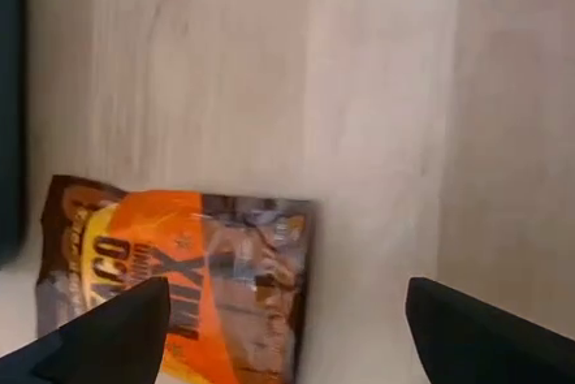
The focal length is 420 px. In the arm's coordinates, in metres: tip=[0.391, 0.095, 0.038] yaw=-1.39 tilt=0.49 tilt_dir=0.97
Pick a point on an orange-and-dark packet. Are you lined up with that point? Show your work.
Orange-and-dark packet: at (224, 244)
Going straight down, the gripper lands at: (320, 281)
Error right in the picture ≈ -0.030 m
Error up in the picture ≈ 0.014 m
Picture right, in the arm's axes = (cos(yaw), sin(yaw)) = (cos(-1.39), sin(-1.39)) = (0.180, -0.984)
Picture up, in the arm's axes = (-sin(yaw), cos(yaw)) = (0.984, 0.180)
Move = error right × picture right + error up × picture up = -0.030 × (0.180, -0.984) + 0.014 × (0.984, 0.180) = (0.008, 0.032) m
Goal = tip + move = (0.391, 0.095) + (0.008, 0.032) = (0.399, 0.127) m
Distance to move = √(0.008² + 0.032²) = 0.033 m
Lined up (within 0.02 m)? 0.033 ≥ 0.02, so no
